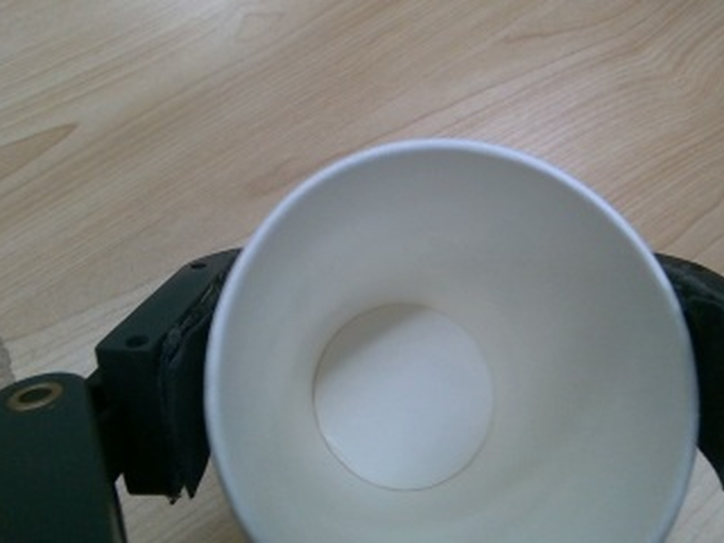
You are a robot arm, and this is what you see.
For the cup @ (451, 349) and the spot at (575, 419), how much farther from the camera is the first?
About 1.7 in.

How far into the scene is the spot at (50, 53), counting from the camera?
About 6.8 in.

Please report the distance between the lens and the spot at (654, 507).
About 2.6 in.

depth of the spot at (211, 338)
About 2.7 in.

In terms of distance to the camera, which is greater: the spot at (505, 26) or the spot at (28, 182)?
The spot at (505, 26).

